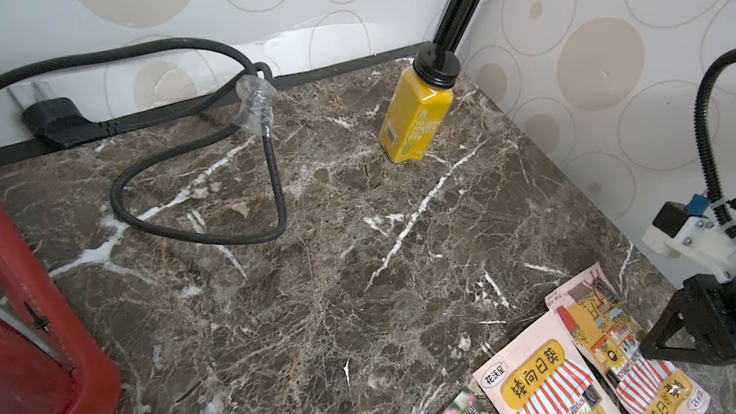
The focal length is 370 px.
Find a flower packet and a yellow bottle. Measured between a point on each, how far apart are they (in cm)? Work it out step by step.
Flower packet: at (664, 399), depth ≈ 37.3 cm
Yellow bottle: at (422, 99), depth ≈ 33.9 cm
Offset across the image ≈ 36.6 cm
Depth offset = 37.3 − 33.9 = 3.4 cm
Straight-line distance = √(offset across the image² + depth offset²) = √(36.6² + 3.4²) = 36.8 cm
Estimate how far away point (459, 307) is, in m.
0.345
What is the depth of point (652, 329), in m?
0.381
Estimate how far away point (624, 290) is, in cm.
43.4
